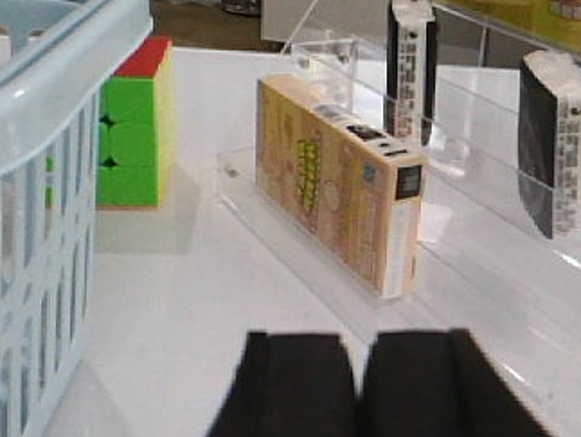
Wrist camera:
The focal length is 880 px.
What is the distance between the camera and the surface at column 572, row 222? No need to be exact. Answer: 394 millimeters
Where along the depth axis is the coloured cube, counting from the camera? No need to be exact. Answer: 556 millimeters
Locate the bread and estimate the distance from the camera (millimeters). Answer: no bread visible
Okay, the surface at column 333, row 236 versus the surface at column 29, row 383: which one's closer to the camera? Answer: the surface at column 29, row 383
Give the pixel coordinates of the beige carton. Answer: column 339, row 182
